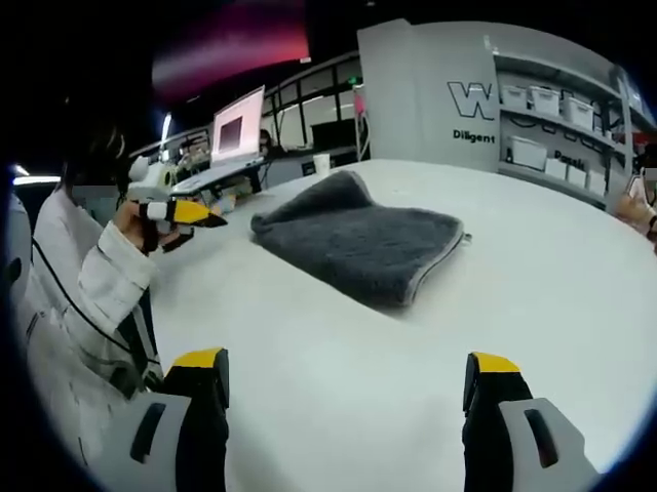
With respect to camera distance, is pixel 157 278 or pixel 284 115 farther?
pixel 284 115

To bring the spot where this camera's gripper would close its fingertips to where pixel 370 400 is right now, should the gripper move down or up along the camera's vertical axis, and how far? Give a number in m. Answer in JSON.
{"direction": "down", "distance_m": 0.051}

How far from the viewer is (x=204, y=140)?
14.194 ft

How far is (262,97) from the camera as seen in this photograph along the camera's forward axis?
1.630 feet

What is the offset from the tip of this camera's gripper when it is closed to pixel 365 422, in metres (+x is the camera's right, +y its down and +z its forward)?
(0.006, 0.061, -0.009)

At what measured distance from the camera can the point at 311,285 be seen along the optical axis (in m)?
0.261

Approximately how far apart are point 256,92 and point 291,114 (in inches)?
176.18

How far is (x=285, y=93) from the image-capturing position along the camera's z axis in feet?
12.374

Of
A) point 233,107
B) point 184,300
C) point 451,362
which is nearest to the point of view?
point 451,362

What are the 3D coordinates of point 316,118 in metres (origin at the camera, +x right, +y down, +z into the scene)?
(-0.479, -2.728, 3.701)

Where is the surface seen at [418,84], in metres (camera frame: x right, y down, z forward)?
(0.937, -2.075, 1.913)

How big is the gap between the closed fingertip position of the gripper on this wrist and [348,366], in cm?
5.0

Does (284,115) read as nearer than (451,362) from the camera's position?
No

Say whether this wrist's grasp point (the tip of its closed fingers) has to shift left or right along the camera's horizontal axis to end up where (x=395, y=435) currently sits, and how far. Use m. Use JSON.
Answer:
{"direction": "right", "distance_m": 0.026}

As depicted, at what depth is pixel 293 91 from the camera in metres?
3.647

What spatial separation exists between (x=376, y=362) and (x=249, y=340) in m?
0.123

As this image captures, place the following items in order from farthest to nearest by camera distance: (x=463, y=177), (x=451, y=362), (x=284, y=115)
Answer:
(x=284, y=115), (x=463, y=177), (x=451, y=362)

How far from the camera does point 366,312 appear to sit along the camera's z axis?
0.703ft

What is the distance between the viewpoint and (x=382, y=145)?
259.8cm

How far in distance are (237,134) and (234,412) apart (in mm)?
752

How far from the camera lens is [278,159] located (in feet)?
7.089

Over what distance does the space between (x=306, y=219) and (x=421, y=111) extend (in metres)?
2.649

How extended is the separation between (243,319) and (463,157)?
276.3 cm

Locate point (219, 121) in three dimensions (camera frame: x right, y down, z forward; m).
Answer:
(-0.476, -0.526, 0.636)

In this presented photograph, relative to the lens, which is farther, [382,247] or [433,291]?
[382,247]

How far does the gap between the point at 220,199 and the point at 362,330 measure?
56.7cm

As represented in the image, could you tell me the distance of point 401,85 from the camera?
6.626ft
